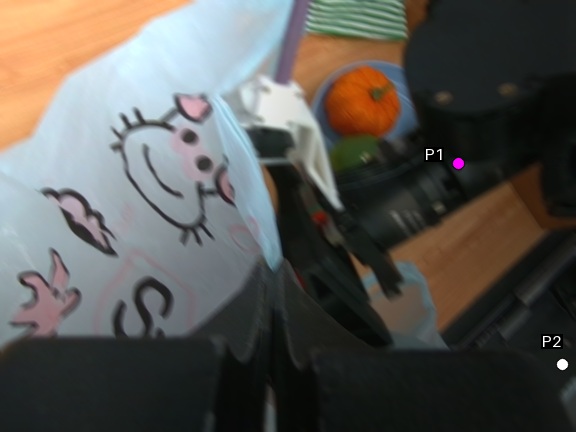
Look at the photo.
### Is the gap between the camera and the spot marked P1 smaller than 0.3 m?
Yep

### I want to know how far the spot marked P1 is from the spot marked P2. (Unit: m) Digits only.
0.433

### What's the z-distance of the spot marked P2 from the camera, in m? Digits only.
0.487

